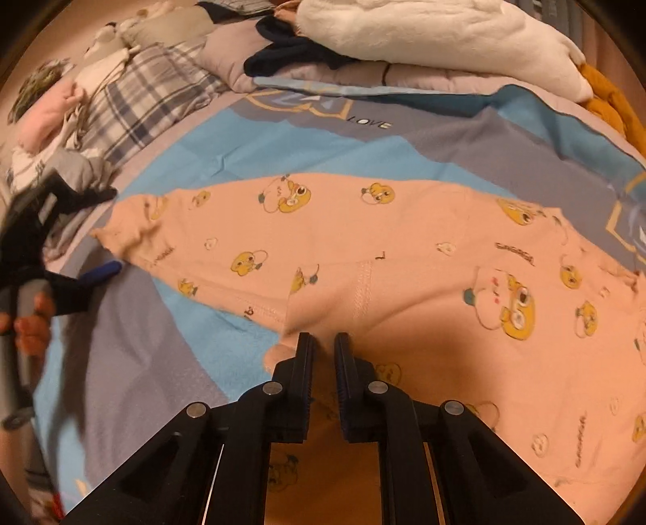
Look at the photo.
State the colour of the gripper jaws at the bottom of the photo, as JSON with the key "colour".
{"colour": "black"}
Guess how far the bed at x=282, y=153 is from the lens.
24.8 centimetres
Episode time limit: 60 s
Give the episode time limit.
60 s
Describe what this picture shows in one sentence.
A black gripper is held over a peach garment with a cartoon print, spread on a blue and grey bed cover, with more fabric piled behind it and another hand-held device at the left.
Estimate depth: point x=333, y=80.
35.5 centimetres
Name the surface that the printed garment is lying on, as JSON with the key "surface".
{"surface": "bed"}
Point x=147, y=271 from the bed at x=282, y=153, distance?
18.6 centimetres
